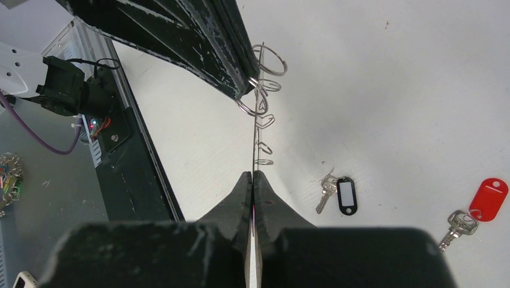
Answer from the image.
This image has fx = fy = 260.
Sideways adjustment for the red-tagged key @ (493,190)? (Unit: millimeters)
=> It comes to 254 millimeters to the right.
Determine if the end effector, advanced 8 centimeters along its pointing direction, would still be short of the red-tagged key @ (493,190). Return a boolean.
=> false
